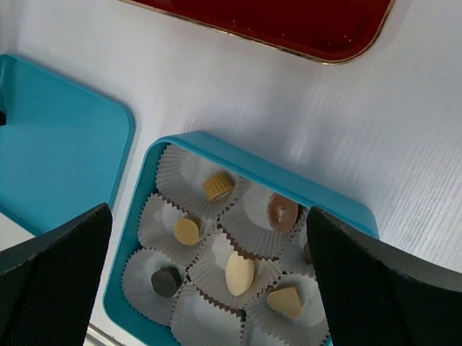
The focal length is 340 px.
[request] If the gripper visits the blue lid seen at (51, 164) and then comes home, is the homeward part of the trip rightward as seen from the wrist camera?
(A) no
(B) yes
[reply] (B) yes
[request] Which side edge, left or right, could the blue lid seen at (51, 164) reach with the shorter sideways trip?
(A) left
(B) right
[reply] (A) left
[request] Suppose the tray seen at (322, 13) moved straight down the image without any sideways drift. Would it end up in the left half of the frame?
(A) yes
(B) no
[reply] (B) no
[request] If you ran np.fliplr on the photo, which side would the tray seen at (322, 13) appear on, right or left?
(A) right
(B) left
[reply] (B) left
